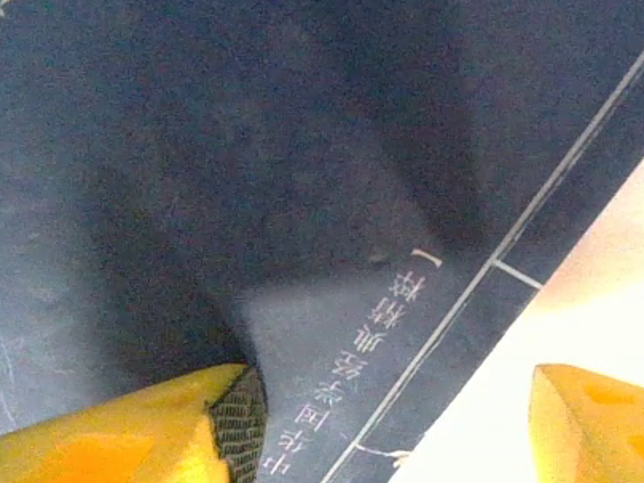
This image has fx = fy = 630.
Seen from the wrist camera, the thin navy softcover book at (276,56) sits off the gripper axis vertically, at 2.0 in up.
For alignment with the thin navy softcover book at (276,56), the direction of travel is left.
